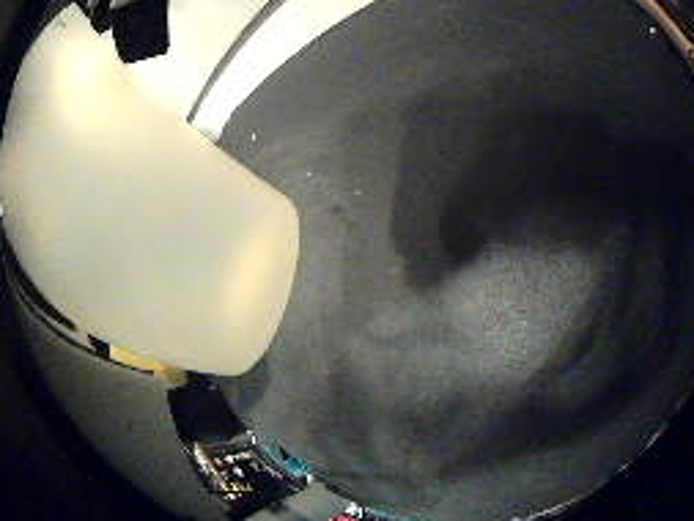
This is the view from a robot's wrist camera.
Looking at this photo, what's the depth of the spot at pixel x=382, y=130 (m)? Answer in a sentence. The depth is 0.183m.
So how far away from us is the spot at pixel x=432, y=308 in this picture (m)? Tell me briefly. 0.155m, roughly.
Tell which is farther away: the spot at pixel x=443, y=256 or the spot at pixel x=270, y=127. Answer in a sentence. The spot at pixel x=270, y=127 sits farther back.
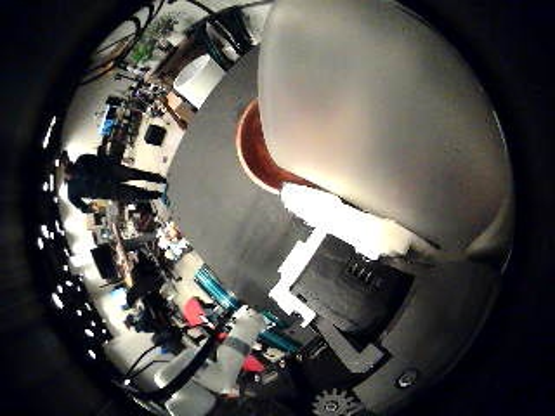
Looking at this photo, what's the depth of the spot at pixel x=255, y=87 (m)? Answer in a sentence. The depth is 0.283m.
So how far away from us is the spot at pixel x=198, y=136 in this picture (m)? Tell me briefly. 0.340m, roughly.
Tell which is farther away: the spot at pixel x=179, y=198 or the spot at pixel x=262, y=231. Answer in a sentence. The spot at pixel x=179, y=198 sits farther back.
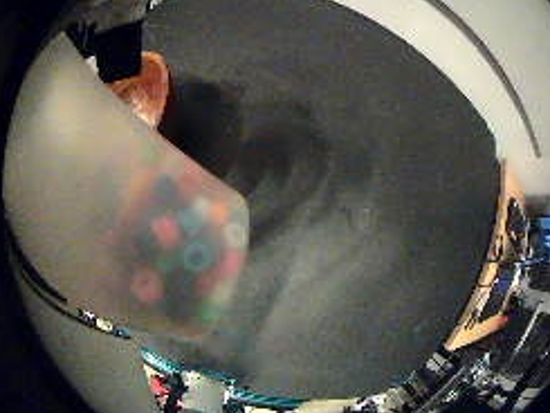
Looking at this photo, what's the depth of the spot at pixel x=207, y=158 (m)? Answer in a sentence. The depth is 0.233m.
So how far away from us is the spot at pixel x=275, y=297 in this picture (m)? Tell me briefly. 0.237m, roughly.
